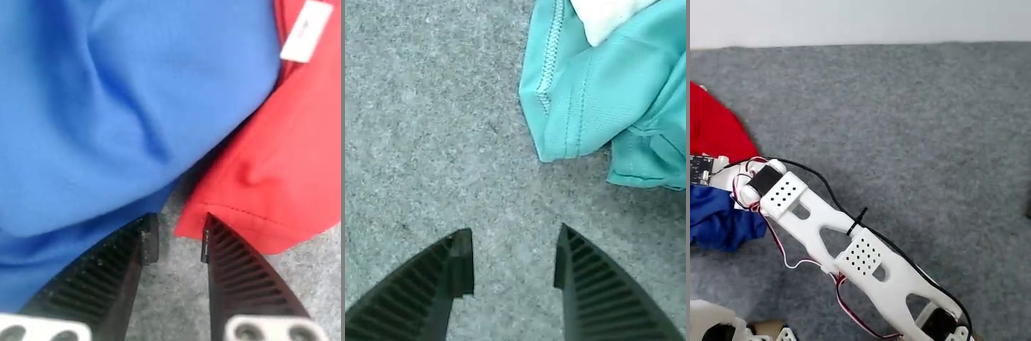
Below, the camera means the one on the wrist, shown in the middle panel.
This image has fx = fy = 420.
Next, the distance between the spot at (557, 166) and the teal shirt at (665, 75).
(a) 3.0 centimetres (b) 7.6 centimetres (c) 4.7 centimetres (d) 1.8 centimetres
(b) 7.6 centimetres
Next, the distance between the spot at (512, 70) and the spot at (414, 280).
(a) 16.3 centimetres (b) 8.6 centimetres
(a) 16.3 centimetres
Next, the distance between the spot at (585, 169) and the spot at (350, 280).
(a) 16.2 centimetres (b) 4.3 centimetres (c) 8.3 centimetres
(a) 16.2 centimetres
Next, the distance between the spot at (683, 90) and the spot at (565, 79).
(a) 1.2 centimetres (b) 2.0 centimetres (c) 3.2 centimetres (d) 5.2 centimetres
(d) 5.2 centimetres
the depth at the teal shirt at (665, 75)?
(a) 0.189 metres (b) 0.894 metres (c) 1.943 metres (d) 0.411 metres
(a) 0.189 metres
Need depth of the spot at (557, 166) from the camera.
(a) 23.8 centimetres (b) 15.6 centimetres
(a) 23.8 centimetres
